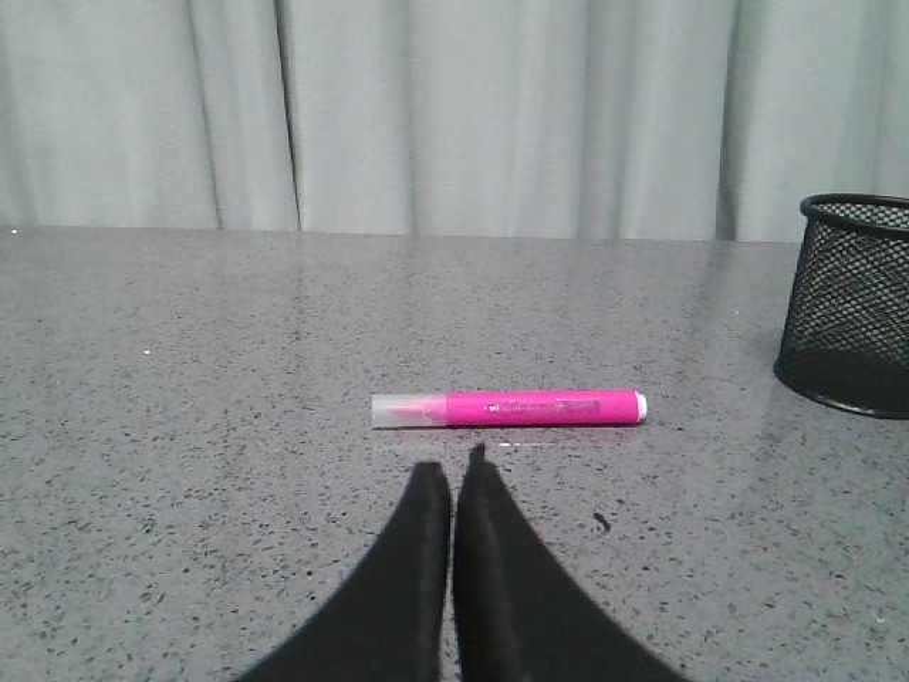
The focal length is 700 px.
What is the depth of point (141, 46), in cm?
58.2
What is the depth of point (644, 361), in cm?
40.9
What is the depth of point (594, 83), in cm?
64.1
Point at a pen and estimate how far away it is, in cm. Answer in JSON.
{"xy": [601, 405], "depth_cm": 33.1}
